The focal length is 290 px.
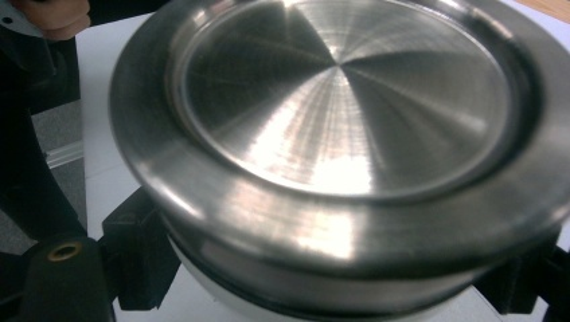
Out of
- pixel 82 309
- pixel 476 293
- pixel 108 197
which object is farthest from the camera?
pixel 108 197

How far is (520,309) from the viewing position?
81mm

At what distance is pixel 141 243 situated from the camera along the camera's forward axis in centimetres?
7.6

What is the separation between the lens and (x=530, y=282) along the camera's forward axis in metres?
0.08

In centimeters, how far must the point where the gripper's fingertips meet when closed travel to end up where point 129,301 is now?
6.9

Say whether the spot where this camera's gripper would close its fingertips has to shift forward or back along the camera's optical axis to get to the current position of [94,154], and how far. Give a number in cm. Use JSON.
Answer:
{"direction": "forward", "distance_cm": 13.1}

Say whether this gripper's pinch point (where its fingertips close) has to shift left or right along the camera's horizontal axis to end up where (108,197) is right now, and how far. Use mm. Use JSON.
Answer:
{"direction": "left", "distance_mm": 140}

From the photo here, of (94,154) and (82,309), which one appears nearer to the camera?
(82,309)

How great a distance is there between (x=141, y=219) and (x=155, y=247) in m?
0.01

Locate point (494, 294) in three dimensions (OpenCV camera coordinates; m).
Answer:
(0.059, 0.038, 0.082)

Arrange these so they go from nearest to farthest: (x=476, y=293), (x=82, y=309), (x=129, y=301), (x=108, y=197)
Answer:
(x=82, y=309) < (x=129, y=301) < (x=476, y=293) < (x=108, y=197)

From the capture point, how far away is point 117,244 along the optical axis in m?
0.08

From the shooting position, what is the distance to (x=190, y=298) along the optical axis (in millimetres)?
170

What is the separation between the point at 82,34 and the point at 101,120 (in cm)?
17.6

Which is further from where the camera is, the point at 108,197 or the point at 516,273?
the point at 108,197

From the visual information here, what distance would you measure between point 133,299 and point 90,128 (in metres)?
0.24

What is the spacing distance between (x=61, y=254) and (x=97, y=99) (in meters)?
0.27

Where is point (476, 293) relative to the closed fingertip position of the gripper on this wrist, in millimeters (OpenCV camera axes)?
(98, 67, 49)

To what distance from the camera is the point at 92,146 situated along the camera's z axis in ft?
0.82

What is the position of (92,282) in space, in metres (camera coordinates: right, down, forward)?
(-0.041, 0.026, 0.062)

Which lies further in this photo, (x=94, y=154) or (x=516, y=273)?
(x=94, y=154)

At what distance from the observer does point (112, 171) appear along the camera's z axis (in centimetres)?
23.2

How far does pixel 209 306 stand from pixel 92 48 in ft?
1.10

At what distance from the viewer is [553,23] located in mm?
330

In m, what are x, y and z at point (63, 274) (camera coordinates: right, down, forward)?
(-0.049, 0.025, 0.064)

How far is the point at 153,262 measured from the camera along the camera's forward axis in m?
0.08
